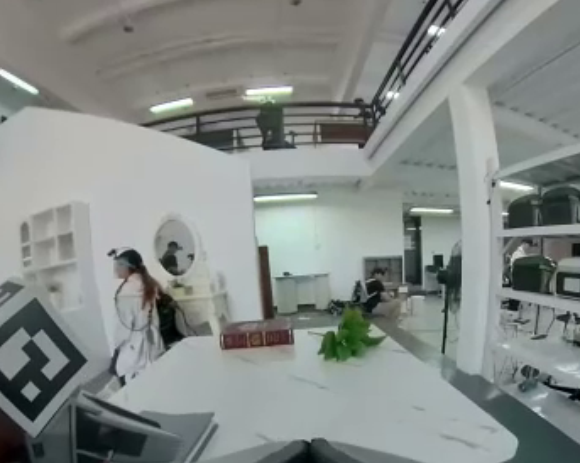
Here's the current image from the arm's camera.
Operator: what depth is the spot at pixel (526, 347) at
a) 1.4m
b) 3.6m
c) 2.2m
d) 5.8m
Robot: a) 1.4m
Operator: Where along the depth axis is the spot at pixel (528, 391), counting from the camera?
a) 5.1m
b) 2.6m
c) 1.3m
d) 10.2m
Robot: c) 1.3m
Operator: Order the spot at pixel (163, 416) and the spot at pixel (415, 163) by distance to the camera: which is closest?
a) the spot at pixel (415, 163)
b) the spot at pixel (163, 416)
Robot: b) the spot at pixel (163, 416)
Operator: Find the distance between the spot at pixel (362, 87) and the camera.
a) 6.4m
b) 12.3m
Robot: a) 6.4m
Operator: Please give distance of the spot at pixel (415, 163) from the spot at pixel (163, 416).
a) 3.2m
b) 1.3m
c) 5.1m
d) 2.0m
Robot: c) 5.1m
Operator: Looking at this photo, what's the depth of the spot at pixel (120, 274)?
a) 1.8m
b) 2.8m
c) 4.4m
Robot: a) 1.8m
